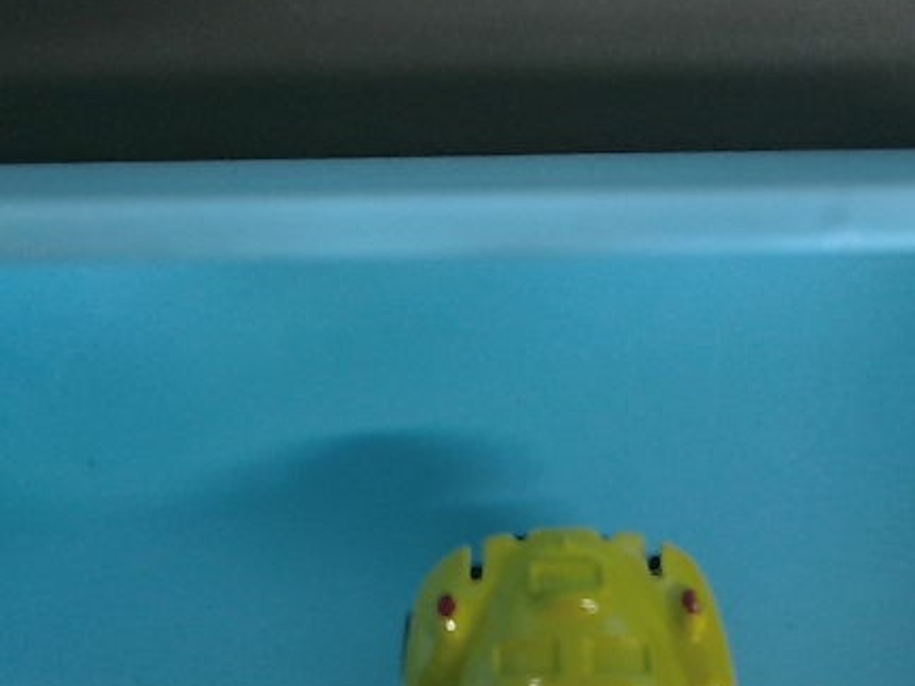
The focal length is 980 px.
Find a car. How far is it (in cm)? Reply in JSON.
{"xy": [567, 653], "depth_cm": 12.5}
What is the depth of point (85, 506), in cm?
17.4
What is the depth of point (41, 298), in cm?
16.4
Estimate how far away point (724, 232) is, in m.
0.163
